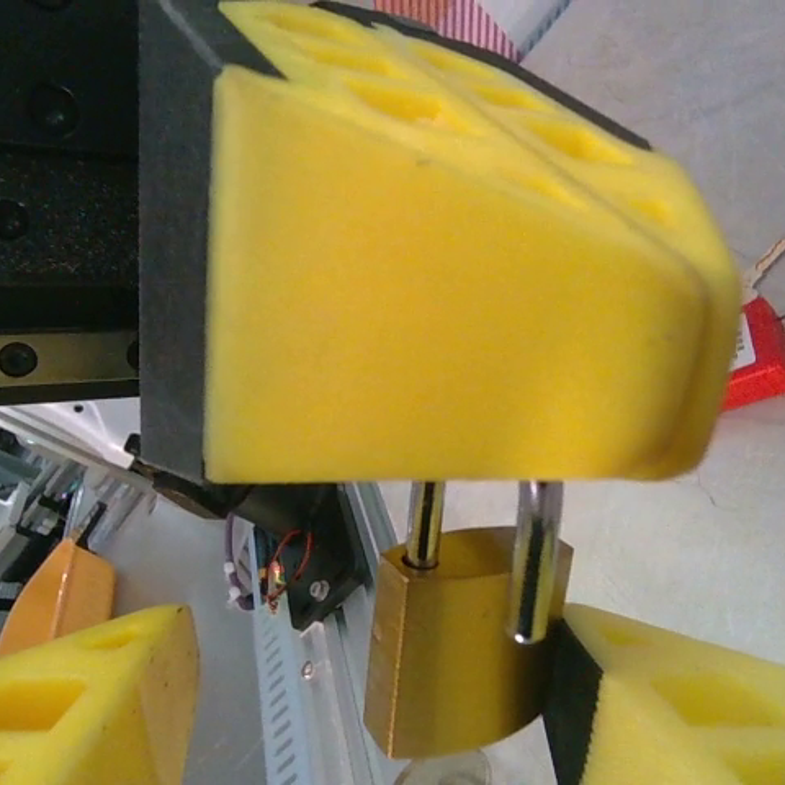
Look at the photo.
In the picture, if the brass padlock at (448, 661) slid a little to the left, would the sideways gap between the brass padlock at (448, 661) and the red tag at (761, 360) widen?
Yes
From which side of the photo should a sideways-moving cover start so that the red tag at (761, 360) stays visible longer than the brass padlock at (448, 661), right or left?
Left
